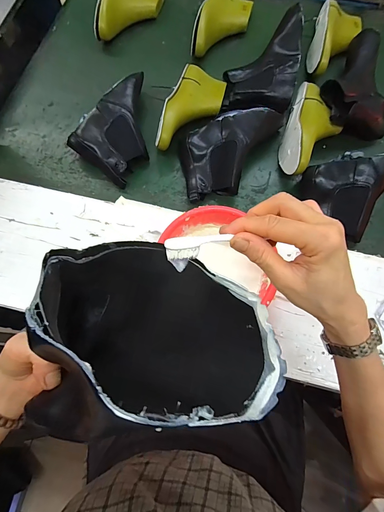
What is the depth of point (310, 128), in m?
0.539
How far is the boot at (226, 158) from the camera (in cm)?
55.7
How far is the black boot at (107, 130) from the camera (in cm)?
59.3
